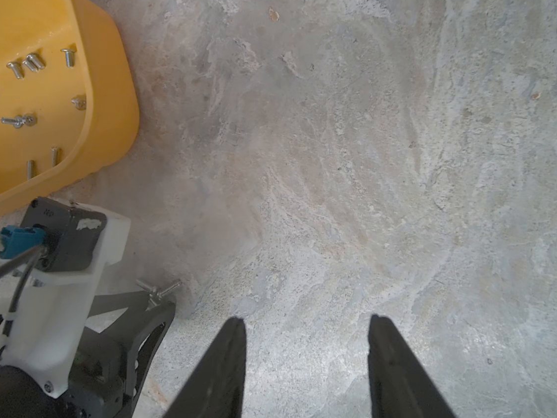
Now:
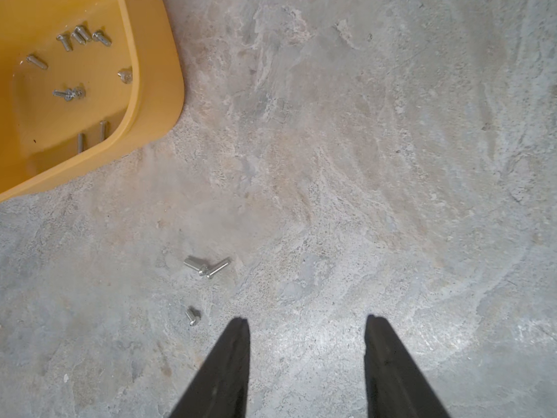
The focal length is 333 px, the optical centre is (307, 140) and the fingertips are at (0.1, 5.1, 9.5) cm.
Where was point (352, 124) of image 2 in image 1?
[299, 145]
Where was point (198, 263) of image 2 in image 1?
[152, 285]
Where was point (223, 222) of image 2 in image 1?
[178, 242]
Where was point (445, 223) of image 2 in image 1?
[382, 232]
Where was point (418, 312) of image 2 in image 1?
[362, 316]
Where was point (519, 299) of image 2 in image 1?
[446, 296]
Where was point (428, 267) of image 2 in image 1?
[368, 273]
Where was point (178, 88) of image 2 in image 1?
[133, 114]
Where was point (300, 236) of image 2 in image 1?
[253, 252]
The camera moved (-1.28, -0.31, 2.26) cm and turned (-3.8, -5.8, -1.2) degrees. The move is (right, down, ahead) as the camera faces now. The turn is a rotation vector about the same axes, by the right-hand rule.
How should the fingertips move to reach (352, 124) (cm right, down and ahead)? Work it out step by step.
Match in image 1: (299, 145)
Lens distortion: small
Corrected for the turn = (299, 145) rotated by (3.8, 5.8, 1.2) degrees = (333, 123)
Shift in x = 333 - 352 = -19 px
Pixels from centre = 333 - 307 = 26 px
Depth = (focal length * move right - pixels from centre * move ahead) / shift = (333 * (-1.28) - 26 * 2.26) / (-19) = (-426.24 - 58.76) / (-19) = -485 / (-19) = 25.5 cm
Right of the camera = (x - centre x) * depth / focal length = (352 - 307) * 25.5 / 333 = 3.4 cm
Down from the camera = (y - centre y) * depth / focal length = (124 - 140) * 25.5 / 333 = -1.2 cm
Offset = (right, down, depth) - fingertips = (3.4, -1.2, 25.5) - (0.1, 5.1, 9.5) = (3.3, -6.3, 16.0) cm
Is that point where the fingertips would close? no
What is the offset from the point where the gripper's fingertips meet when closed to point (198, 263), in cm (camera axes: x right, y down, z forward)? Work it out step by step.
Match in image 1: (152, 285)
Lens distortion: small, but non-square pixels can throw off triangulation
Depth ≈ 29.4 cm
Right of the camera ≈ -9.6 cm
Down from the camera ≈ 10.0 cm
Offset = (right, down, depth) - fingertips = (-9.6, 10.0, 29.4) - (0.1, 5.1, 9.5) = (-9.7, 4.9, 19.9) cm
Is that point where the fingertips would close? no
